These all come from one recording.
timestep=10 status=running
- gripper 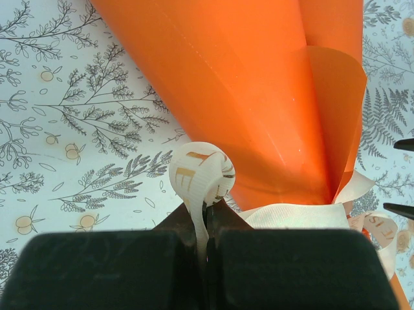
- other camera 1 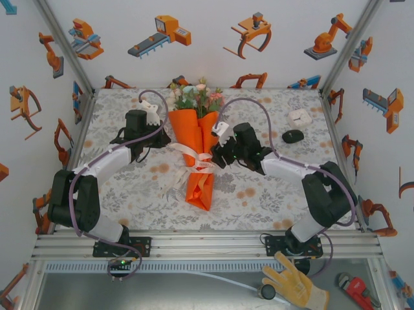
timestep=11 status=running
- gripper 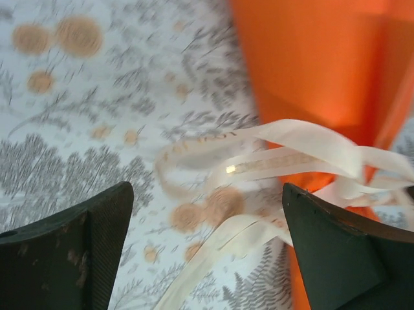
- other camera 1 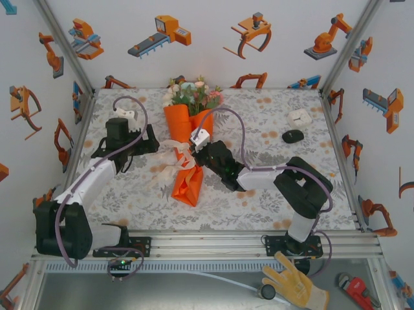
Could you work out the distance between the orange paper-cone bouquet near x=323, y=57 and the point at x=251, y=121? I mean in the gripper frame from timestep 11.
0.097 m.

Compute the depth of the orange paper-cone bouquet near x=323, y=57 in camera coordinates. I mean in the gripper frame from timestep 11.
0.205 m.

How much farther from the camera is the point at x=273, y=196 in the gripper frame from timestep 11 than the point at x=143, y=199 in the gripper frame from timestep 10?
0.049 m.

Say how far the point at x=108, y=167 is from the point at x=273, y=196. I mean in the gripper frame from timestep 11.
0.179 m.

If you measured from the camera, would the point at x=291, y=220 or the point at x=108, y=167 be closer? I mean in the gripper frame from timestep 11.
The point at x=291, y=220.

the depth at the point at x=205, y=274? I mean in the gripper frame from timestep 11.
0.266 m.

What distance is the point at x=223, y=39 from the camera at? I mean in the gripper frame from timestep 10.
0.151 m.

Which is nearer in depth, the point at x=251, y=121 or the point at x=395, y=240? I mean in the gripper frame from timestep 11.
The point at x=395, y=240.

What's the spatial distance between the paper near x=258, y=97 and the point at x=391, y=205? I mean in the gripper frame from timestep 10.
0.166 m.

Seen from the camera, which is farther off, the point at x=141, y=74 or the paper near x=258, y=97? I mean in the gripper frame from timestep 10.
The point at x=141, y=74.

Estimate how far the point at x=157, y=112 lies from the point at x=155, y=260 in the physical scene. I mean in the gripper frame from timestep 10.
0.222 m.

